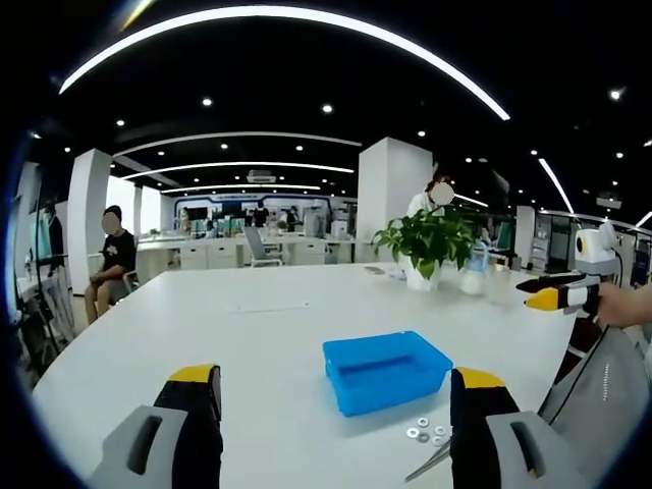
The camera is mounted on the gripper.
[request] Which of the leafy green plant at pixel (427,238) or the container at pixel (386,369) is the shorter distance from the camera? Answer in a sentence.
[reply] The container is nearer the lens.
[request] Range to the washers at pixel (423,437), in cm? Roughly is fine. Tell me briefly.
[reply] Roughly 18 cm from the viewpoint.
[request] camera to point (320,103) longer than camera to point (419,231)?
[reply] Yes
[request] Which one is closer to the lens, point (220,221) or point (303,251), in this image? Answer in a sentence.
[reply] Point (303,251) sits closer.
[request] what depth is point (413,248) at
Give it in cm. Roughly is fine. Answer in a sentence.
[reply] Its depth is about 73 cm.
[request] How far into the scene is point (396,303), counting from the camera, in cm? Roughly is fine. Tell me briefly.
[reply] 66 cm or so.
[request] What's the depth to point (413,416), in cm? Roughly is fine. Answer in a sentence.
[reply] It's roughly 22 cm from the lens.
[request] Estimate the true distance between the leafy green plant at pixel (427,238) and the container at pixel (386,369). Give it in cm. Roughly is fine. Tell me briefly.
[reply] Straight line: 48 cm.
